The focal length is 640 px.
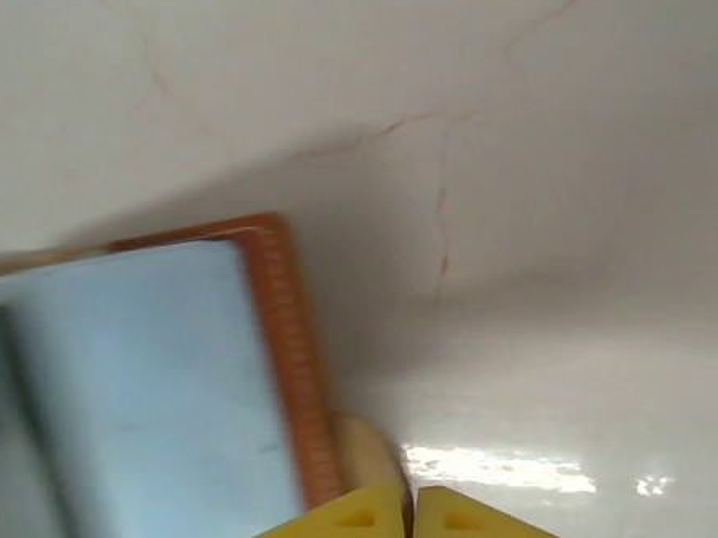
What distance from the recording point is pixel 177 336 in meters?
0.154

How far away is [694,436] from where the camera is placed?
5.78 inches

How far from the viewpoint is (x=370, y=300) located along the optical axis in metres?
0.157

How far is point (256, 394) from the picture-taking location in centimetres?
15.3

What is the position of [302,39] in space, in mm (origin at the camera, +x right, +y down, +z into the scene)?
(-13, -53, 151)

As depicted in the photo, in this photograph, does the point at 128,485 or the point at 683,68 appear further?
the point at 128,485

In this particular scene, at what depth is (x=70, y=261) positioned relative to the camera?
0.556 feet

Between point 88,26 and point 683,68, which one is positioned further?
point 88,26

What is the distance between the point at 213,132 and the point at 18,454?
0.096 meters

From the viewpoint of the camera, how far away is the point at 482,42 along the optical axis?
0.472 ft

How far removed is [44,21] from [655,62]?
14.5 cm

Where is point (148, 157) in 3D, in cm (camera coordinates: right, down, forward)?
(-5.2, -2.7, 16.2)

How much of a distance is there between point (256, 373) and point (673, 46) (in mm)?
120

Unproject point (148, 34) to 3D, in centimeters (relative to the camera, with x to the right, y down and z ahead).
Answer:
(-5.0, -5.6, 15.7)

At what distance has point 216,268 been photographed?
150 millimetres

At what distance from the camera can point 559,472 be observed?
15.4 centimetres

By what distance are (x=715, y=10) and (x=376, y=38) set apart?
2.93 inches

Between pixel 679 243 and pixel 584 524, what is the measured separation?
0.241ft

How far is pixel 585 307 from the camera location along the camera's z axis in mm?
148

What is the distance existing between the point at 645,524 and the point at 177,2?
171 millimetres
